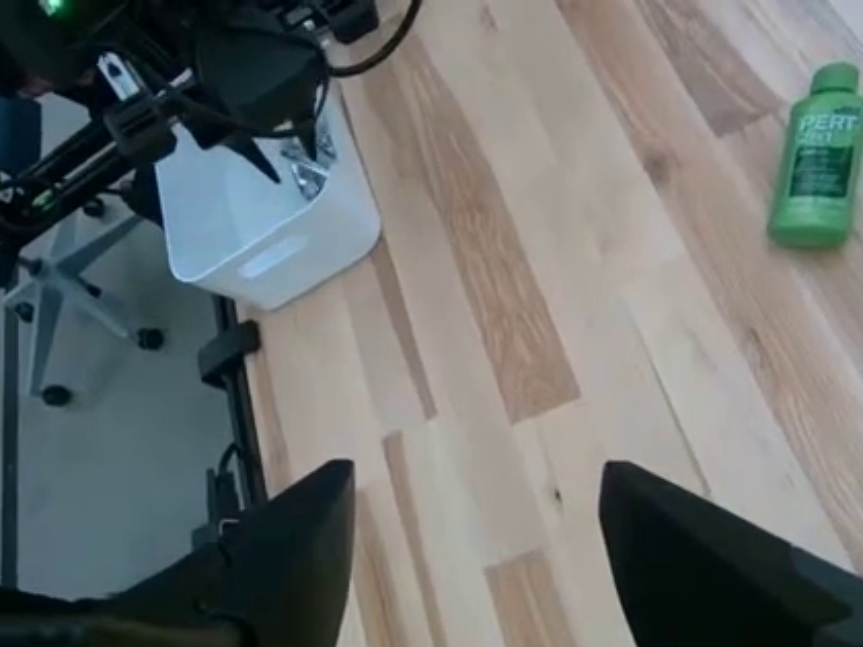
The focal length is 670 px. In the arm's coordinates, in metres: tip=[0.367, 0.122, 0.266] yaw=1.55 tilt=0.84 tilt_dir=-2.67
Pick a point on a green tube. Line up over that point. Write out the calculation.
Green tube: pixel (810, 224)
Spot straight below the gripper: (690, 577)
Offset right in the picture ≈ 0.084 m
Offset up in the picture ≈ 0.168 m
Picture right, in the arm's axes = (cos(yaw), sin(yaw)) = (cos(1.55), sin(1.55)) = (0.021, 1.000)
Picture up, in the arm's axes = (-sin(yaw), cos(yaw)) = (-1.000, 0.021)
Move = offset right * picture right + offset up * picture up = 0.084 * (0.021, 1.000) + 0.168 * (-1.000, 0.021) = (-0.166, 0.088) m
New position = tip + move = (0.367, 0.122) + (-0.166, 0.088) = (0.201, 0.210) m
Length of the move = sqrt((-0.166)^2 + 0.088^2) = 0.188 m
Lined up before moving (within 0.02 m)? 0.188 >= 0.02, so no
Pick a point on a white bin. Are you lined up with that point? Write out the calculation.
White bin: pixel (272, 239)
Spot straight below the gripper: (690, 577)
Offset right in the picture ≈ -0.224 m
Offset up in the picture ≈ 0.216 m
Picture right, in the arm's axes = (cos(yaw), sin(yaw)) = (cos(1.55), sin(1.55)) = (0.021, 1.000)
Picture up, in the arm's axes = (-sin(yaw), cos(yaw)) = (-1.000, 0.021)
Move = offset right * picture right + offset up * picture up = -0.224 * (0.021, 1.000) + 0.216 * (-1.000, 0.021) = (-0.221, -0.219) m
New position = tip + move = (0.367, 0.122) + (-0.221, -0.219) = (0.146, -0.097) m
Length of the move = sqrt((-0.221)^2 + (-0.219)^2) = 0.311 m
Lined up (within 0.02 m)? 0.311 >= 0.02, so no
